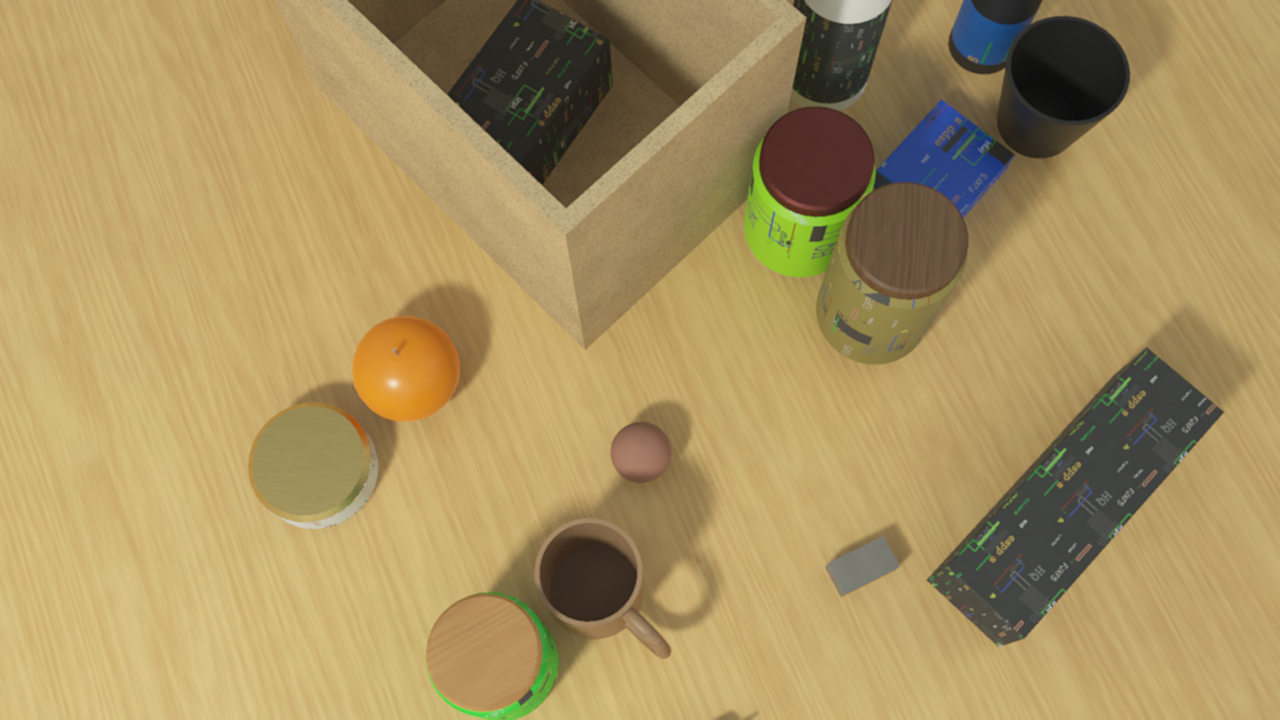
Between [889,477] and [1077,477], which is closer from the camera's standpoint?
[1077,477]

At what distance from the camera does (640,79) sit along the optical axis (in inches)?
39.98

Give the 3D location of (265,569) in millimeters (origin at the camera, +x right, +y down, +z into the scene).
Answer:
(-262, 146, 910)

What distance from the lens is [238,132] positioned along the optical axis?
3.312 feet

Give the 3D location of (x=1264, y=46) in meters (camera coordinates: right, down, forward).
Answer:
(0.490, -0.246, 1.021)

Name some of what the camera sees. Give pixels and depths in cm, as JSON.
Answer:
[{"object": "mug", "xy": [595, 583], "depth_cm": 90.1}, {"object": "jar", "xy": [891, 272], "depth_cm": 81.0}]

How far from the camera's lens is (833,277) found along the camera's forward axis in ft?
2.84

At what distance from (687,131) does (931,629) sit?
15.08 inches

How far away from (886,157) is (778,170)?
6.71 inches

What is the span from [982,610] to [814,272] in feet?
0.88

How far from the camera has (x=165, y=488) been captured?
0.93 meters

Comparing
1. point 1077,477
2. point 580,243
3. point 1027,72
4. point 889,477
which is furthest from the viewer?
point 1027,72

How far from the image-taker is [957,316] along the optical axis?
95.9cm

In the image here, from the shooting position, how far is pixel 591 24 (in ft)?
3.37

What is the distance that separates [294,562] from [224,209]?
278 millimetres

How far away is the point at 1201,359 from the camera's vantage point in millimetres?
947

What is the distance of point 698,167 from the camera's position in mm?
839

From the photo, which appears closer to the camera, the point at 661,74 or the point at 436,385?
the point at 436,385
